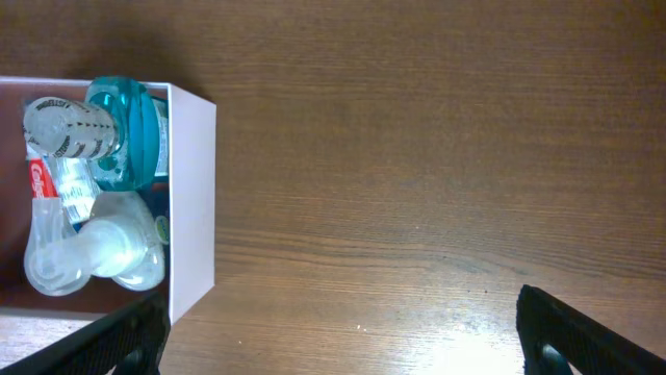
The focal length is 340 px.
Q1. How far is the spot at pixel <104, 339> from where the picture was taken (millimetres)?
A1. about 69mm

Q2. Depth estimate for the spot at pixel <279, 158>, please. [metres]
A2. about 0.347m

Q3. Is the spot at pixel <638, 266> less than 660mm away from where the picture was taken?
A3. yes

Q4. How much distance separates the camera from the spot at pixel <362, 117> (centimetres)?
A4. about 34.1cm

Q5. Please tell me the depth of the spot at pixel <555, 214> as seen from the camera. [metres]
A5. about 0.340m

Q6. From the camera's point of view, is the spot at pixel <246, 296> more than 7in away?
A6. yes

